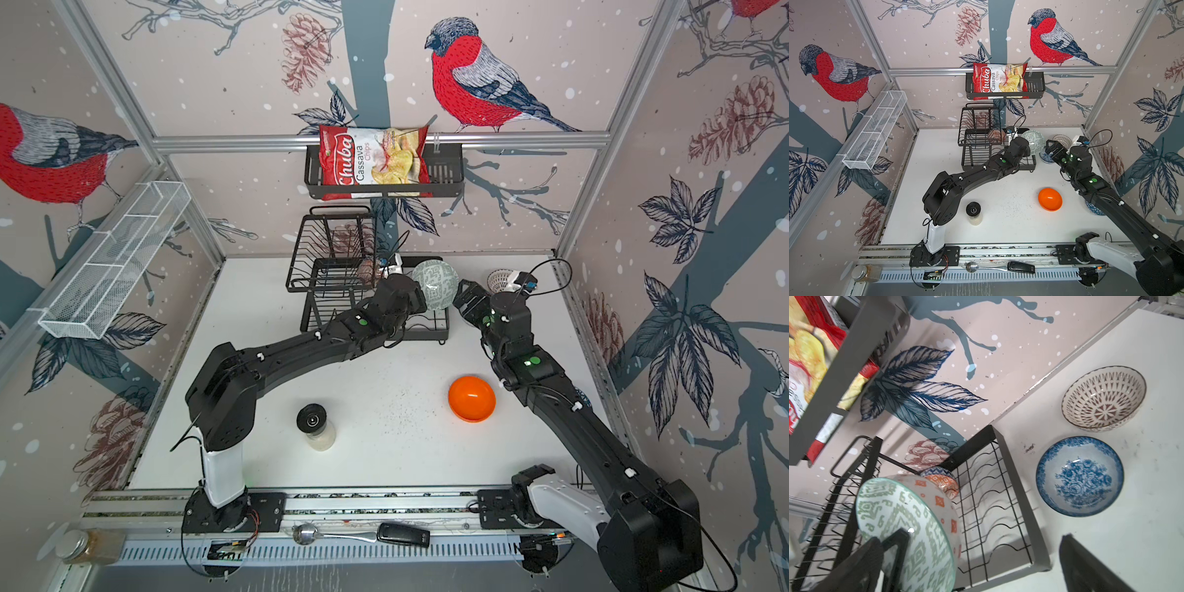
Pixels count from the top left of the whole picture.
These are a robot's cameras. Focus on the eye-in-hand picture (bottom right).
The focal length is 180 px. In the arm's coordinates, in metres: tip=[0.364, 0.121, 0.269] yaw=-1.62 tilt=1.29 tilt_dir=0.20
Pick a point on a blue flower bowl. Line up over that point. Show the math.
Blue flower bowl: pixel (1079, 476)
Where the gripper would land: (1094, 584)
Gap right in the image ≈ 0.039 m, ignoring height (the point only appears left of the landing spot because of the viewpoint)
Gap up in the image ≈ 0.136 m
Image right, in the arm's axes = (cos(yaw), sin(yaw)) = (cos(-1.62), sin(-1.62)) = (-0.049, -0.999)
Image up, in the arm's axes = (-sin(yaw), cos(yaw)) = (0.999, -0.049)
Move = gap right × image right + gap up × image up = 0.039 × (-0.049, -0.999) + 0.136 × (0.999, -0.049) = (0.134, -0.046) m
Goal = tip + move = (0.364, 0.121) + (0.134, -0.046) = (0.498, 0.075) m
Distance to move = √(0.134² + (-0.046)²) = 0.142 m
Lined up before moving (within 0.02 m)? 0.142 ≥ 0.02, so no
